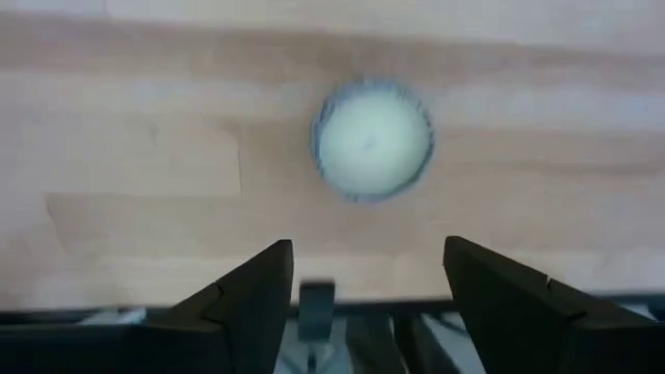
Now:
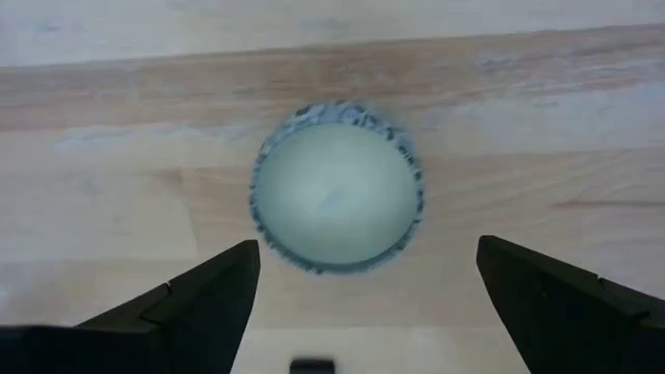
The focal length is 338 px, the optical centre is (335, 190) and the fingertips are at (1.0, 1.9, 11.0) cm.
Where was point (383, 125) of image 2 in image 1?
[414, 98]
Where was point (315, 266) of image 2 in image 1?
[352, 194]
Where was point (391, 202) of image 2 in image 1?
[410, 151]
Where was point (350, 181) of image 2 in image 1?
[384, 135]
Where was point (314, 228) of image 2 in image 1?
[353, 167]
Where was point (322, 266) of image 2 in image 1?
[356, 194]
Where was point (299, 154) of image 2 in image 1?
[354, 113]
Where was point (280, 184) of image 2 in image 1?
[334, 134]
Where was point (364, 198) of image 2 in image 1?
[391, 148]
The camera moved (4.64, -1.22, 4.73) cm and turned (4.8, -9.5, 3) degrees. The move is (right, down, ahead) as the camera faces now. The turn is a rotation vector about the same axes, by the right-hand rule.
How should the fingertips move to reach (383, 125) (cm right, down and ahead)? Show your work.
Same point in image 1: (414, 98)
Lens distortion: small
Corrected for the turn = (414, 98) rotated by (-4.8, 9.5, -3) degrees = (469, 118)
Parallax in x = 469 - 383 = 86 px
Pixels from centre = 469 - 335 = 134 px
Depth = (focal length · move right - pixels from centre · move ahead) / parallax = (338 · 4.64 - 134 · 4.73) / 86 = (1568.32 - 633.82) / 86 = 934.5 / 86 = 10.9 cm
Right of the camera = (x - centre x) · depth / focal length = (383 - 335) · 10.9 / 338 = 1.5 cm
Down from the camera = (y - centre y) · depth / focal length = (125 - 190) · 10.9 / 338 = -2.1 cm
Offset = (right, down, depth) - fingertips = (1.5, -2.1, 10.9) - (1.0, 1.9, 11.0) = (0.5, -4.0, -0.1) cm
Between the fingers? no
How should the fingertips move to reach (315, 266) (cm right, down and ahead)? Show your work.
Same point in image 1: (352, 194)
Lens distortion: small
Corrected for the turn = (352, 194) rotated by (-4.8, 9.5, -3) degrees = (410, 220)
Parallax in x = 410 - 315 = 95 px
Pixels from centre = 410 - 335 = 75 px
Depth = (focal length · move right - pixels from centre · move ahead) / parallax = (338 · 4.64 - 75 · 4.73) / 95 = (1568.32 - 354.75) / 95 = 1213.57 / 95 = 12.8 cm
Right of the camera = (x - centre x) · depth / focal length = (315 - 335) · 12.8 / 338 = -0.8 cm
Down from the camera = (y - centre y) · depth / focal length = (266 - 190) · 12.8 / 338 = 2.9 cm
Offset = (right, down, depth) - fingertips = (-0.8, 2.9, 12.8) - (1.0, 1.9, 11.0) = (-1.8, 1.0, 1.8) cm
Between the fingers? maybe
